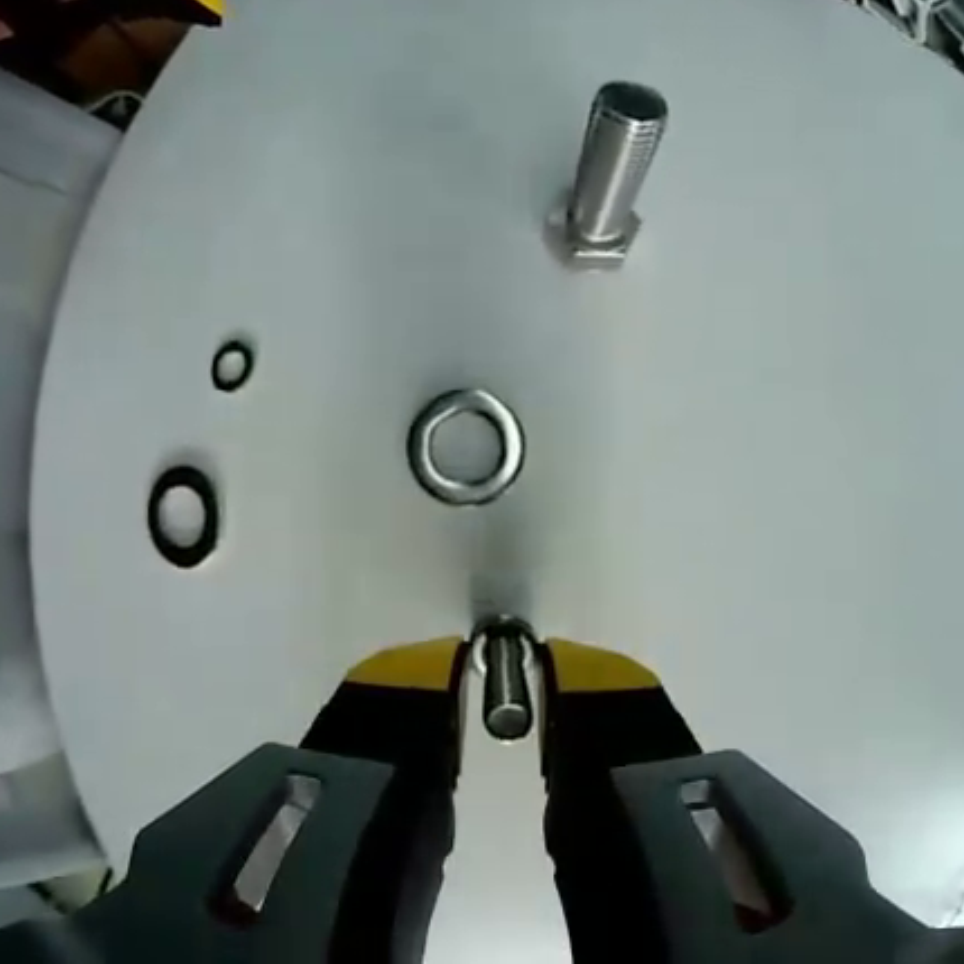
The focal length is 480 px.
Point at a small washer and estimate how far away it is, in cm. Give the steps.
Pixel: (467, 402)
Opposite edges: (425, 488), (508, 406)
Size in the image = √((508 - 425)² + (488 - 406)²) = 117 px
True size ≈ 3.5 cm
Distance from the camera = focal length × true size / size in the image = 480 × 3.5 / 117 = 14.4 cm
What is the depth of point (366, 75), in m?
0.18
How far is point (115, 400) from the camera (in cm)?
15.3
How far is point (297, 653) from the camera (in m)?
0.14
